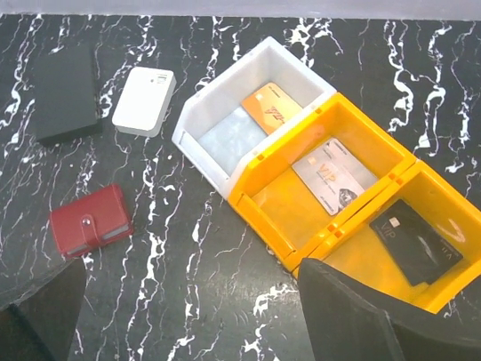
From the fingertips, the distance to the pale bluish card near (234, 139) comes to 16.7 inches.
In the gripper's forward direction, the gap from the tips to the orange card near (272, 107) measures 15.2 inches.
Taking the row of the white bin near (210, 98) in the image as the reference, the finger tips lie below it.
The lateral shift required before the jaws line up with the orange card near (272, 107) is 4.8 inches right.
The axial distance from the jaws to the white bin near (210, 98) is 14.2 inches.
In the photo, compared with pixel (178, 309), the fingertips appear higher.
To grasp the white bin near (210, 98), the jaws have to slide right.
